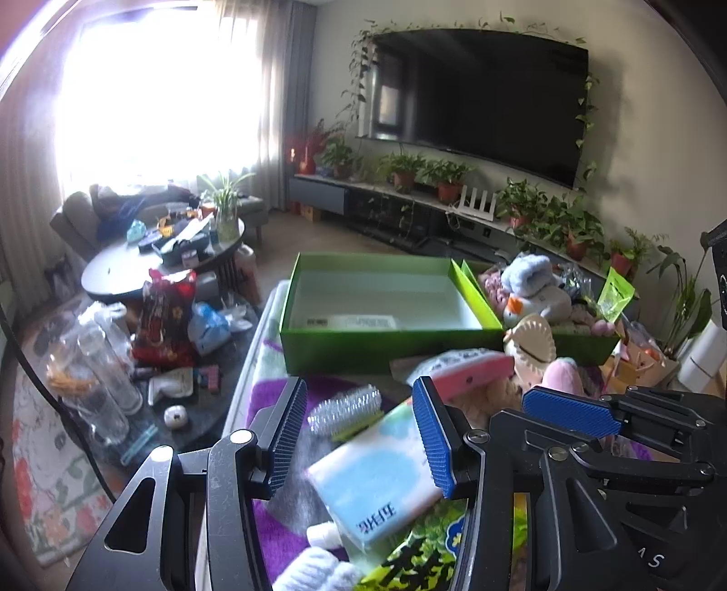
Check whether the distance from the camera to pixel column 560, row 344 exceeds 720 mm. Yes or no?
No

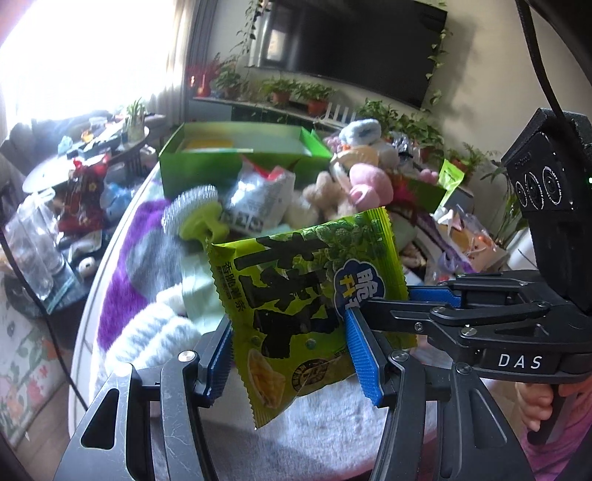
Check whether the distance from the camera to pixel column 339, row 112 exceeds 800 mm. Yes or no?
Yes

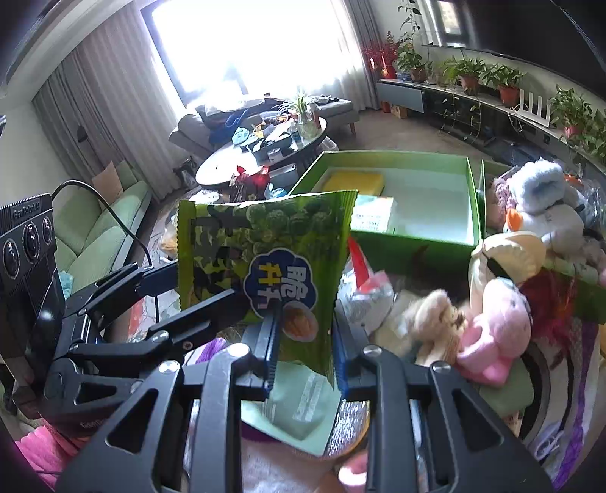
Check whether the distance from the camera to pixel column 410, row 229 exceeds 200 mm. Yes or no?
Yes

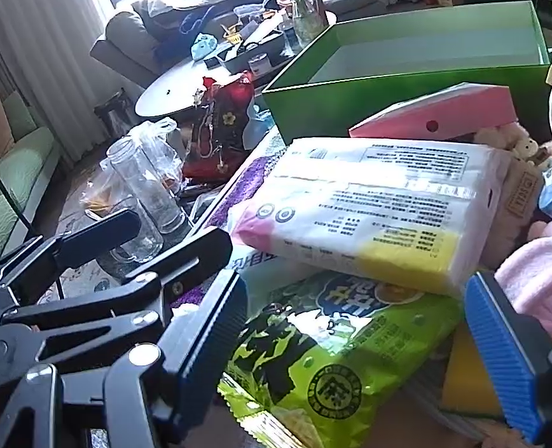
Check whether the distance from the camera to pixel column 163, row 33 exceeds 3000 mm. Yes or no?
No

